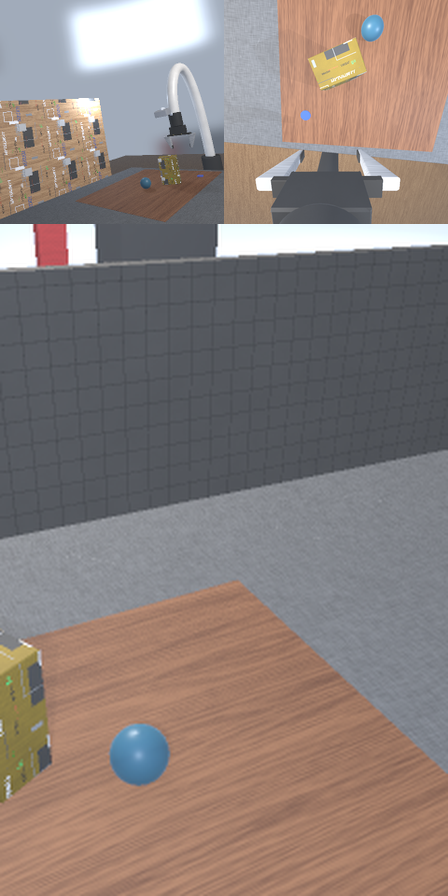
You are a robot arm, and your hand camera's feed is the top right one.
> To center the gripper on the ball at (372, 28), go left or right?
right
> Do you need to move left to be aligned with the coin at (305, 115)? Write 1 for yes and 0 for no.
1
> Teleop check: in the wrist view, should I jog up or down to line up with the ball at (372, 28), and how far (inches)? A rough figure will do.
8 inches up
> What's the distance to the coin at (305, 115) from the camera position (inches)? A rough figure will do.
10 inches
